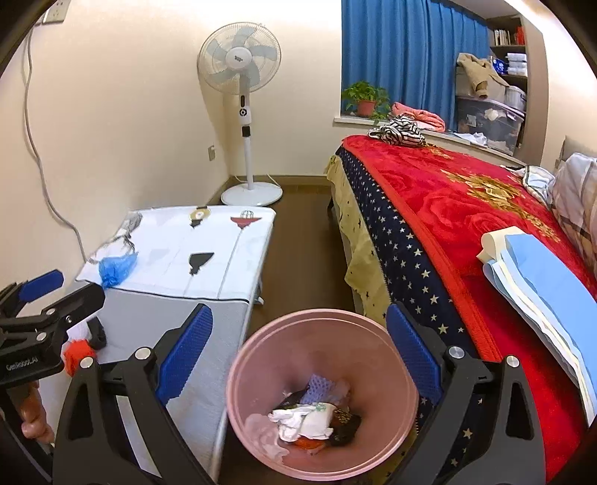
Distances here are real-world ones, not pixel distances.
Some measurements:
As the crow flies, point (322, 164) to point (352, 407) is 4.8 feet.
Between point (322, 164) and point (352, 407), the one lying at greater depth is point (322, 164).
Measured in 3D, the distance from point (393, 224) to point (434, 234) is 0.3 feet.
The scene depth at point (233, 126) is 4.5 feet.
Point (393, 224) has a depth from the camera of 1.2 feet.
